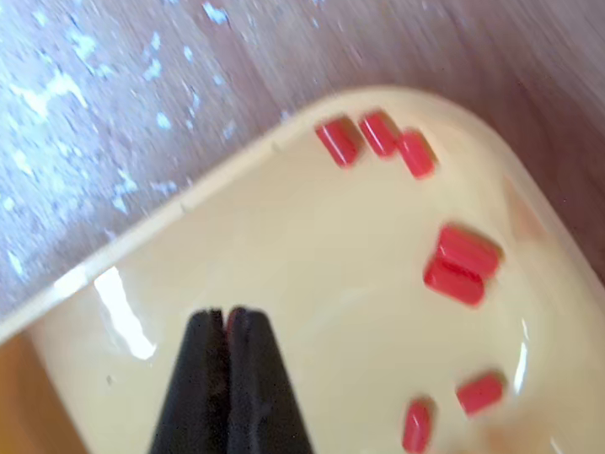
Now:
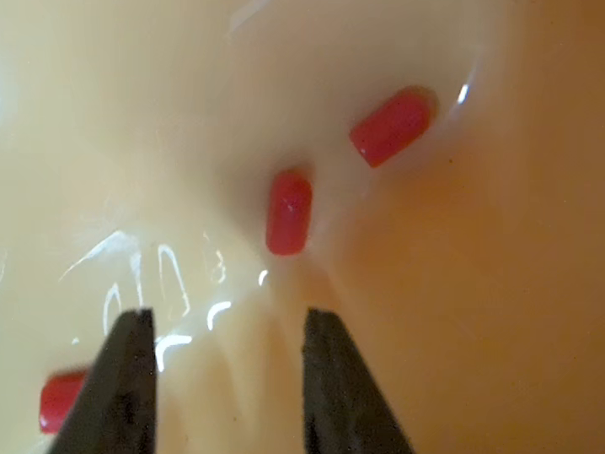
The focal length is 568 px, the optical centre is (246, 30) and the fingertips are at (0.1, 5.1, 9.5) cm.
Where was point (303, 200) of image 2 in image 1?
[425, 420]
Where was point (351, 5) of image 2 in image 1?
[457, 318]
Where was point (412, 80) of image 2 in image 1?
[491, 363]
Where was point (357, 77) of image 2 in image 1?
[460, 358]
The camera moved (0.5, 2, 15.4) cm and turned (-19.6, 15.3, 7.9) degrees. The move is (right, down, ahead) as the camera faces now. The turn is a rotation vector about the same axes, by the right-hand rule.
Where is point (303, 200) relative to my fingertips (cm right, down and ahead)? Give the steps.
Match in image 1: (425, 420)
Lens distortion: small, but non-square pixels can throw off triangulation
Estimated depth ≈ 13.0 cm
Right of the camera ≈ 1.3 cm
Down from the camera ≈ 3.6 cm
From the fingertips = (right, down, depth) − fingertips = (1.3, 3.6, 13.0) − (0.1, 5.1, 9.5) = (1.2, -1.5, 3.5) cm
Between the fingers? no
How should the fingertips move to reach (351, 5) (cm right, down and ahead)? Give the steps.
Match in image 1: (457, 318)
Lens distortion: small, but non-square pixels can throw off triangulation
Estimated depth ≈ 12.2 cm
Right of the camera = (x − centre x) × depth / focal length = (351 − 246) × 12.2 / 568 = 2.3 cm
Down from the camera = (y − centre y) × depth / focal length = (5 − 30) × 12.2 / 568 = -0.5 cm
From the fingertips = (right, down, depth) − fingertips = (2.3, -0.5, 12.2) − (0.1, 5.1, 9.5) = (2.2, -5.6, 2.7) cm
Between the fingers? no
